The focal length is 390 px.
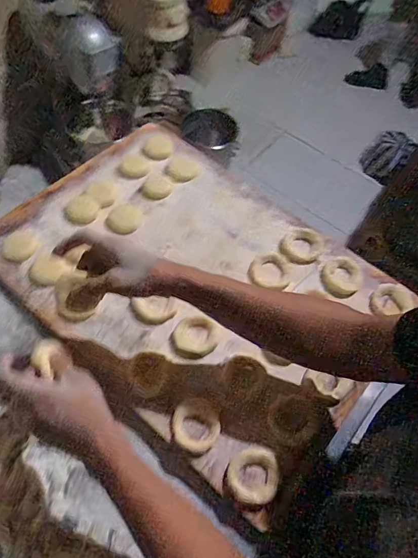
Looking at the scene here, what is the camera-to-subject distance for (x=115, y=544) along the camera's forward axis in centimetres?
45.8

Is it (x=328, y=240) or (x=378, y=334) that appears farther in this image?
(x=328, y=240)

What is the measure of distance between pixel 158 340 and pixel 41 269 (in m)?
0.217

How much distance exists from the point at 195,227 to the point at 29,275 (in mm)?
282

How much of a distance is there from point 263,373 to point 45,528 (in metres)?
0.337

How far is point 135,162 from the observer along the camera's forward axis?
2.428 ft

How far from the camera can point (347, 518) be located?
444 mm

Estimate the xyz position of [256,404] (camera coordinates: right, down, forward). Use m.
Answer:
(0.064, 0.172, 0.532)

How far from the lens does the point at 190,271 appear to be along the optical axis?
1.510 ft

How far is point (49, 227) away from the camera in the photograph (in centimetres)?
64.7

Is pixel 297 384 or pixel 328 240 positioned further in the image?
pixel 328 240

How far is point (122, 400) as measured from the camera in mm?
513

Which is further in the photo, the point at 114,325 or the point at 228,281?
the point at 114,325

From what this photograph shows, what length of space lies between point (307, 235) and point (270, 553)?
47.4cm

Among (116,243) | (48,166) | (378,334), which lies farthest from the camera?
(48,166)

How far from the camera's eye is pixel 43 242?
63.0cm

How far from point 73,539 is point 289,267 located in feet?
1.601

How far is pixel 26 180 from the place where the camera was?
1759mm

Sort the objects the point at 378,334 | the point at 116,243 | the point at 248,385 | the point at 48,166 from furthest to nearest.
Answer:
the point at 48,166, the point at 116,243, the point at 248,385, the point at 378,334

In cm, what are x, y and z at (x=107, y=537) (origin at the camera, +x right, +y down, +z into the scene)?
(-12.4, 31.5, 46.0)

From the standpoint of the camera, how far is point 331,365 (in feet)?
1.512

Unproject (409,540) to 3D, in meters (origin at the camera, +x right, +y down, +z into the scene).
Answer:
(0.217, 0.284, 0.420)

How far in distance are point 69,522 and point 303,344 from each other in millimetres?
358
